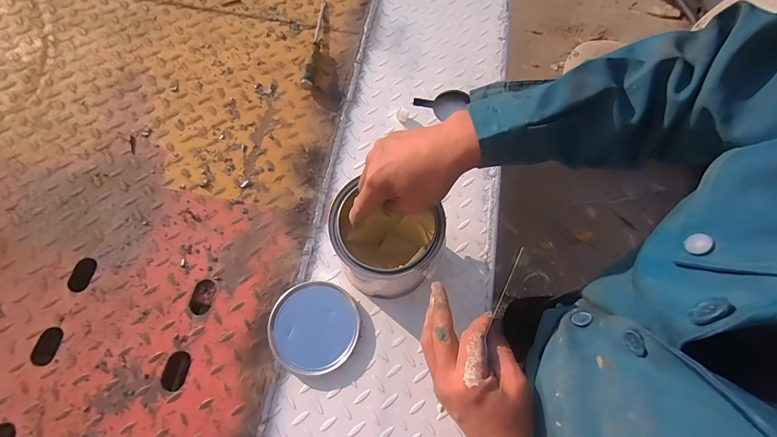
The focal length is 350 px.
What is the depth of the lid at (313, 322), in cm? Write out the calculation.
Opposite edges: (313, 281), (313, 376)
Physical span ≈ 14.6 cm
Span in pixels = 376 − 281 = 95 px
Distance from the camera = focal length × physical span ÷ span in pixels = 350 × 14.6 ÷ 95 = 53.8 cm
